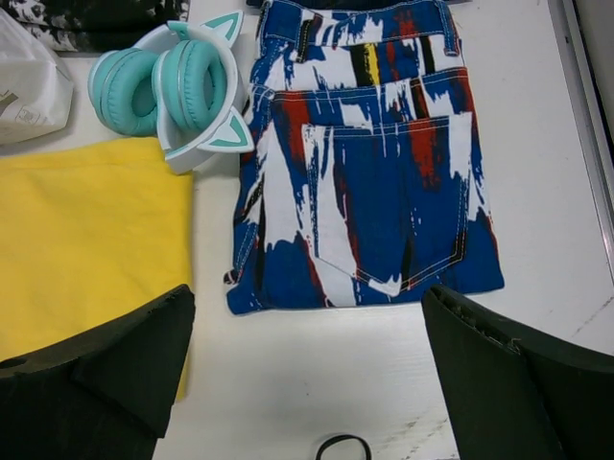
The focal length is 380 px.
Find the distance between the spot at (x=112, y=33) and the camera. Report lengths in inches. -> 16.1in
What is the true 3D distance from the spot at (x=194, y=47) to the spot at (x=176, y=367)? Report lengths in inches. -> 12.3in
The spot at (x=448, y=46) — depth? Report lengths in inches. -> 13.6in
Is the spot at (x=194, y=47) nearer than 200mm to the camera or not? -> no
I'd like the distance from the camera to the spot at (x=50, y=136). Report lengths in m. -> 0.418m
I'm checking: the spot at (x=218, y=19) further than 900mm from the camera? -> no
